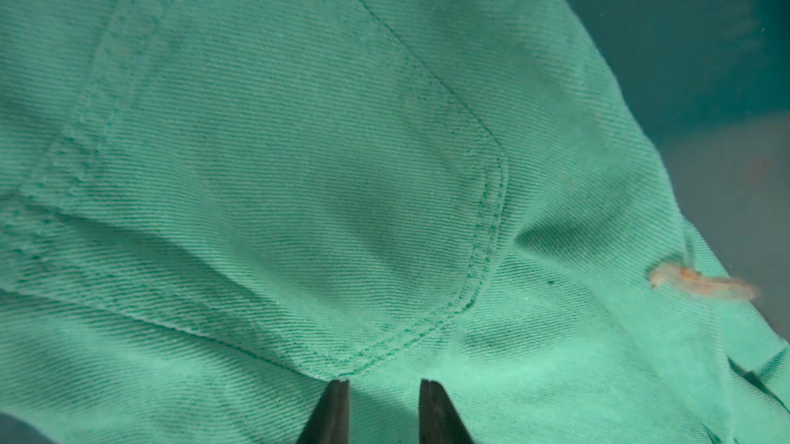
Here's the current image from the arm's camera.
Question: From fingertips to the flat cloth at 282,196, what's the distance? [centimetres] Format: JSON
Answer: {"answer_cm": 7.1}

